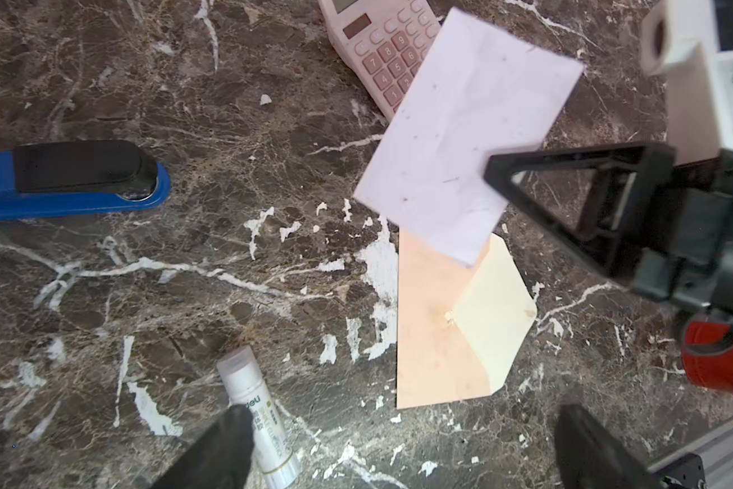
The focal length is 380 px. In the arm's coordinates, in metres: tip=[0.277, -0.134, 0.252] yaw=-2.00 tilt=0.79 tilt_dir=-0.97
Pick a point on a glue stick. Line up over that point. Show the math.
Glue stick: at (239, 370)
Going straight down, the gripper lands at: (258, 332)
Gap right in the picture ≈ -0.015 m
Gap up in the picture ≈ -0.022 m
Picture right, in the arm's axes = (cos(yaw), sin(yaw)) = (cos(-2.00), sin(-2.00)) = (-0.416, -0.909)
Picture up, in the arm's axes = (-sin(yaw), cos(yaw)) = (0.909, -0.416)
Move = gap right · picture right + gap up · picture up = -0.015 · (-0.416, -0.909) + (-0.022) · (0.909, -0.416) = (-0.014, 0.023) m
Target = tip + move = (0.277, -0.134) + (-0.014, 0.023) = (0.263, -0.111) m
Distance to move = √((-0.014)² + 0.023²) = 0.027 m
Lined up already (within 0.02 m)? 0.027 ≥ 0.02, so no
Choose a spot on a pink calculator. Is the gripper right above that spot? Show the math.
Pink calculator: at (378, 14)
Going straight down, the gripper lands at: (258, 332)
Gap right in the picture ≈ 0.087 m
Gap up in the picture ≈ 0.278 m
Picture right, in the arm's axes = (cos(yaw), sin(yaw)) = (cos(-2.00), sin(-2.00)) = (-0.416, -0.909)
Picture up, in the arm's axes = (-sin(yaw), cos(yaw)) = (0.909, -0.416)
Move = gap right · picture right + gap up · picture up = 0.087 · (-0.416, -0.909) + 0.278 · (0.909, -0.416) = (0.217, -0.195) m
Target = tip + move = (0.277, -0.134) + (0.217, -0.195) = (0.494, -0.329) m
Distance to move = √(0.217² + (-0.195)²) = 0.292 m
Lined up (within 0.02 m)? 0.292 ≥ 0.02, so no
